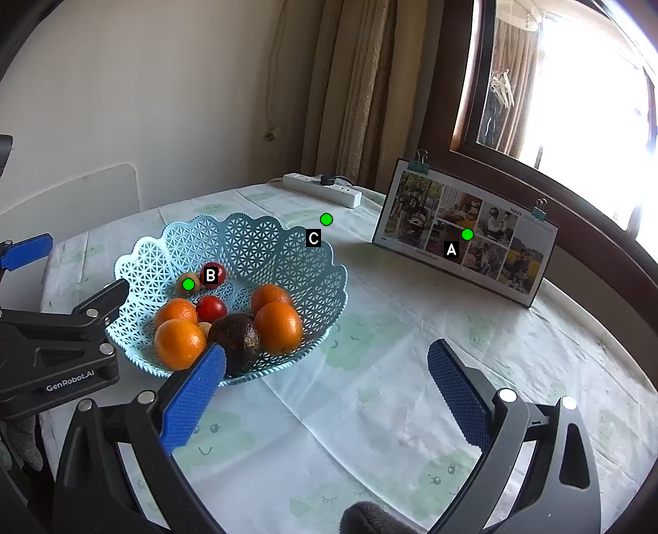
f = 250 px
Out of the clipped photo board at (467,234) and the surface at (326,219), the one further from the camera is the surface at (326,219).
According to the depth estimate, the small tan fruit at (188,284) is 22 cm from the camera.
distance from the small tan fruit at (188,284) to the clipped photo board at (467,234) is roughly 37 cm
